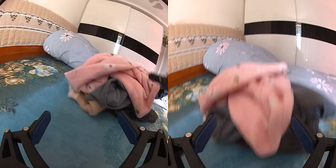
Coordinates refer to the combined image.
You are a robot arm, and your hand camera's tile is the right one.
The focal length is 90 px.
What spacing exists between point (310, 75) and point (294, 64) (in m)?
0.873

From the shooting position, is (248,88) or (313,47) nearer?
(248,88)

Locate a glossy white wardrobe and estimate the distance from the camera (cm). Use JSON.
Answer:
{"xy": [317, 47], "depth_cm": 118.4}

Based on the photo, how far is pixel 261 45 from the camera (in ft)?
5.343

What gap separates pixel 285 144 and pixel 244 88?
0.599 ft

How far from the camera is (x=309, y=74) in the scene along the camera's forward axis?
2.401 feet

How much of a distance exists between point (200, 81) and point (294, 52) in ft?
4.957

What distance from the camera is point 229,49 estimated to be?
2.409 feet

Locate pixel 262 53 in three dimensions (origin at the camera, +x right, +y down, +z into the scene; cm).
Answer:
(10.5, -31.5, 87.9)

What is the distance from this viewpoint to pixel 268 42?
61.44 inches

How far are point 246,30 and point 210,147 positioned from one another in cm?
197.1

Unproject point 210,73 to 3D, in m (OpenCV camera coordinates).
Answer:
(-0.408, -0.112, 0.812)

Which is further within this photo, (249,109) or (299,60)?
(299,60)

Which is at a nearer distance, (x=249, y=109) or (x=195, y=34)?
(x=249, y=109)

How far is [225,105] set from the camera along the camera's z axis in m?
0.212

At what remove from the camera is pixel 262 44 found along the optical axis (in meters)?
1.620

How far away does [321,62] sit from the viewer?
1.232 metres

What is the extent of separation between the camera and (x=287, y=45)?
1433 mm
